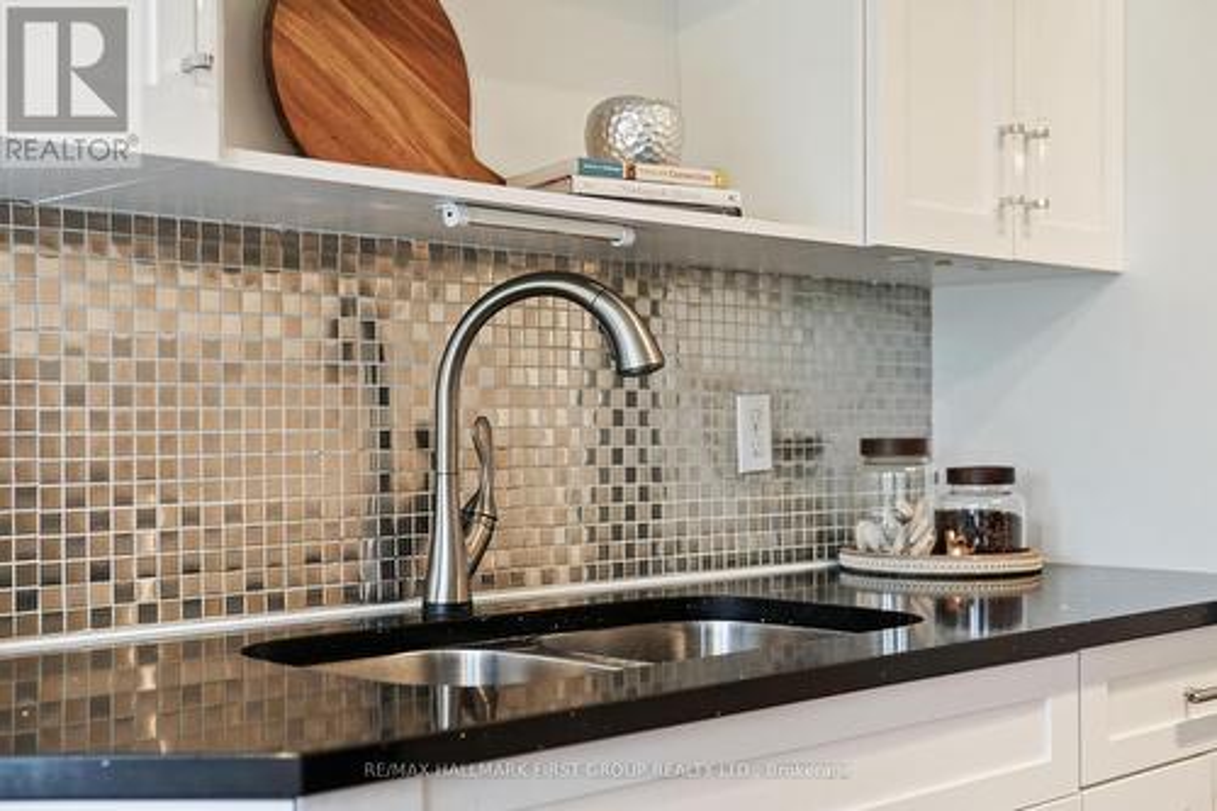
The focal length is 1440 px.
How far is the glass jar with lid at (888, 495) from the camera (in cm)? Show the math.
Endpoints: (893, 437), (893, 555)
True size ≈ 18.8 cm
Size in pixels = 555 - 437 = 118 px
Depth = focal length × true size / size in pixels = 1440 × 18.8 / 118 = 229.4 cm
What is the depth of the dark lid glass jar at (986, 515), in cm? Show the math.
Endpoints: (933, 515), (1025, 515)
True size ≈ 14.5 cm
Size in pixels = 1025 - 933 = 92 px
Depth = focal length × true size / size in pixels = 1440 × 14.5 / 92 = 227.0 cm
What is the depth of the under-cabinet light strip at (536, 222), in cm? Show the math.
Endpoints: (440, 213), (636, 237)
True size ≈ 23.0 cm
Size in pixels = √((636 - 440)² + (237 - 213)²) = 197 px
Depth = focal length × true size / size in pixels = 1440 × 23.0 / 197 = 168.1 cm
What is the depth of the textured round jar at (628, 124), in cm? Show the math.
Endpoints: (585, 128), (682, 128)
True size ≈ 12.8 cm
Size in pixels = 682 - 585 = 97 px
Depth = focal length × true size / size in pixels = 1440 × 12.8 / 97 = 190.0 cm
